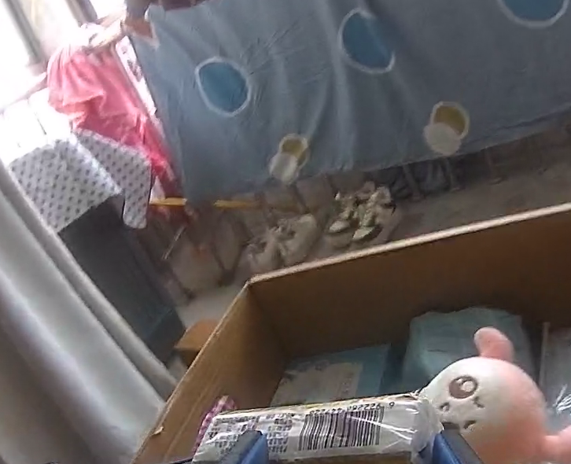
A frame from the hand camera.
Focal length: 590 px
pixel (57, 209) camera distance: 1.50 meters
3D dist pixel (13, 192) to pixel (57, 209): 0.23 meters
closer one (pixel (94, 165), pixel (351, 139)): Pixel (94, 165)
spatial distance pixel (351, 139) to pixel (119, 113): 0.89 meters
